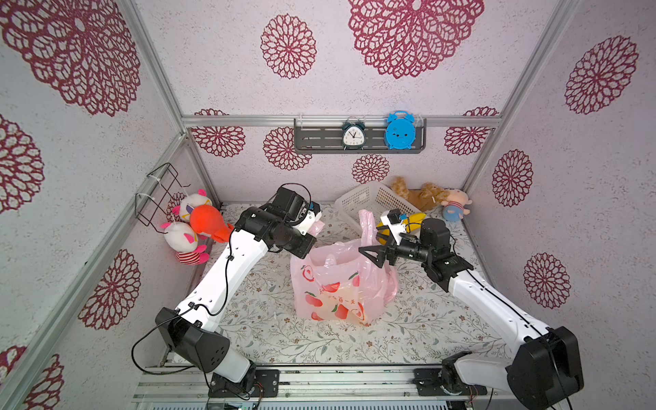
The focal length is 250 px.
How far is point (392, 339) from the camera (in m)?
0.841
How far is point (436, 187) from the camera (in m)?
1.170
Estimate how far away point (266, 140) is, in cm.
102.7
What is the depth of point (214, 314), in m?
0.406
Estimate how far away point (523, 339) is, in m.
0.428
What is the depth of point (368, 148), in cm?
95.7
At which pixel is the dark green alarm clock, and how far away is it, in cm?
(353, 136), 91.8 cm
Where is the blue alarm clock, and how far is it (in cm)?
(400, 130), 91.5 cm
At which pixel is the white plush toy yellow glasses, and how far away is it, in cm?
(192, 201), 97.2 cm
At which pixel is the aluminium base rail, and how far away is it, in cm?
(165, 387), 76.2 cm
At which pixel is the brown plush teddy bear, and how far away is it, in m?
(431, 195), 1.093 m
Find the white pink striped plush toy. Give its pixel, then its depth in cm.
(180, 236), 83.9 cm
